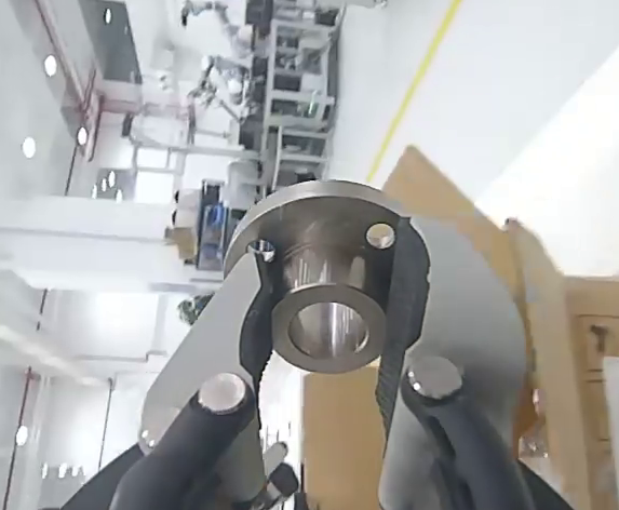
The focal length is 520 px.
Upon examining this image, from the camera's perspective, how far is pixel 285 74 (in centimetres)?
520.1

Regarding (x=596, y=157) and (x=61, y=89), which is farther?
(x=61, y=89)

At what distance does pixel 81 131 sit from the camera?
7511 millimetres

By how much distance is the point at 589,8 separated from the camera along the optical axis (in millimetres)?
1442

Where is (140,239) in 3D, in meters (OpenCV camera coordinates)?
(-1.884, -0.160, 5.803)

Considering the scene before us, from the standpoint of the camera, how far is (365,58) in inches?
167.78

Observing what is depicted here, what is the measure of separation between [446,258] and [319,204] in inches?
1.35

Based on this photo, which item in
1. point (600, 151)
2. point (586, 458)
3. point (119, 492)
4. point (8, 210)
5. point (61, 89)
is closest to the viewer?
point (119, 492)

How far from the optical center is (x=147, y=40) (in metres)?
6.793

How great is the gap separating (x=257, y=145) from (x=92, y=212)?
1932 millimetres

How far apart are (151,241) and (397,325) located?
601.3cm

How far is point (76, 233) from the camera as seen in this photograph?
18.526 ft

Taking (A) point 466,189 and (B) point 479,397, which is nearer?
(B) point 479,397

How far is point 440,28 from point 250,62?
3.154 metres

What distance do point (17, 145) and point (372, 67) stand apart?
16.342 feet

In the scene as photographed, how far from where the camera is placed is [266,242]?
127 mm

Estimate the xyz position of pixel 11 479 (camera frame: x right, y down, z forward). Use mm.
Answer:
(-4139, 3098, 7122)

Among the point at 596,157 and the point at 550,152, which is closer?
the point at 596,157

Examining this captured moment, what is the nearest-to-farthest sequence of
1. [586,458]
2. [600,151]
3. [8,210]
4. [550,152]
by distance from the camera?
[586,458] < [600,151] < [550,152] < [8,210]

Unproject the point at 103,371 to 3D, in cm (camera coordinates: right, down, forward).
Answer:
(-306.6, 171.9, 769.0)

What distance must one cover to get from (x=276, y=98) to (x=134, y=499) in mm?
5315

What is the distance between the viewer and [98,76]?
746.3cm

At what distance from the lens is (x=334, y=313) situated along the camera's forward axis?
0.128 m
